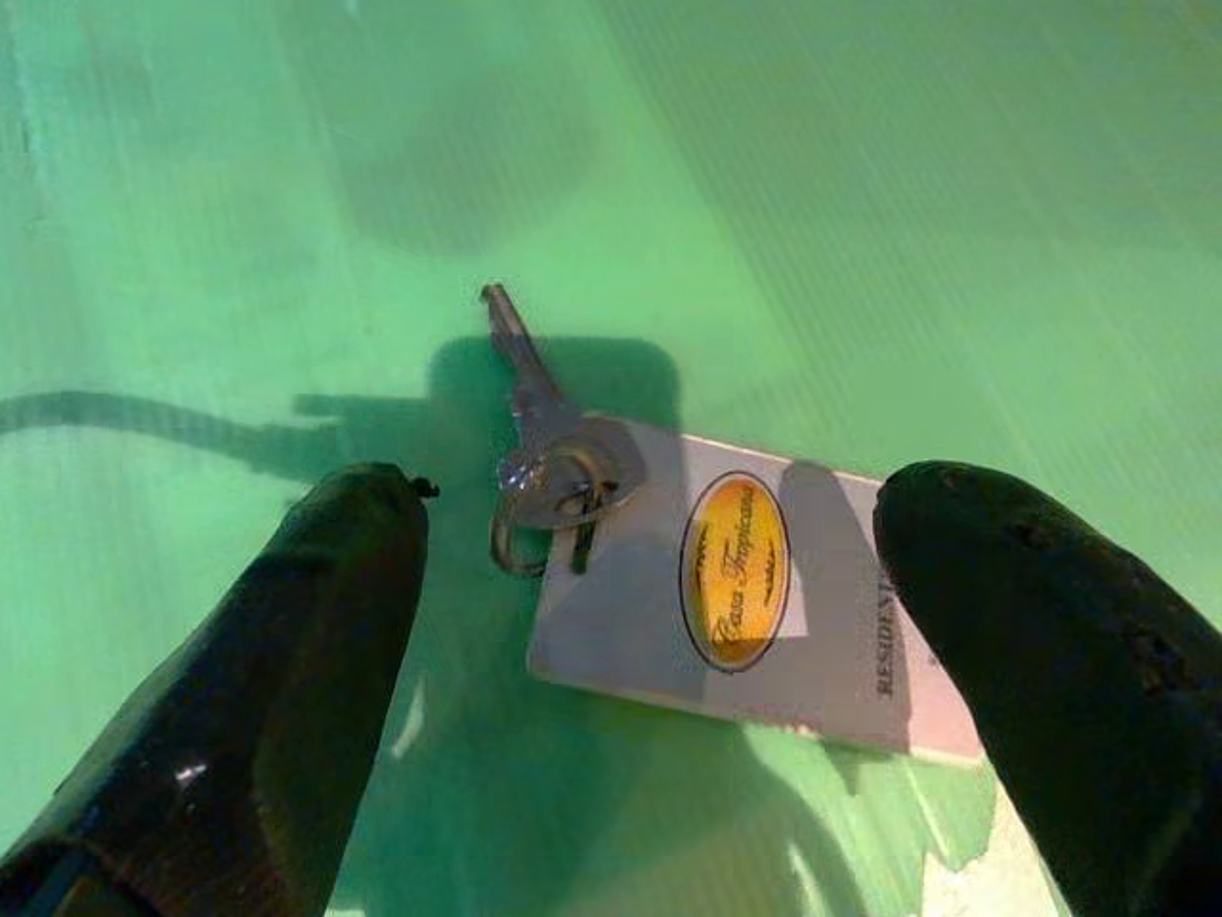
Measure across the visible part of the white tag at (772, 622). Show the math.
Real size ≈ 4.5 cm
Edges: (753, 718), (804, 463)
Size in the image = √((804 − 753)² + (718 − 463)²) = 260 px
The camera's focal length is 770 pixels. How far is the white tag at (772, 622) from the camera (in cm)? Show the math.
Depth = focal length × real size / size in the image = 770 × 4.5 / 260 = 13.3 cm
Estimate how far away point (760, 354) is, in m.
0.148
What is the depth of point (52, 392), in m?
0.126
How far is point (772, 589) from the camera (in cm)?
12.6
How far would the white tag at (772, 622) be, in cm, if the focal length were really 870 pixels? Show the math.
Depth = focal length × real size / size in the image = 870 × 4.5 / 260 = 15.1 cm
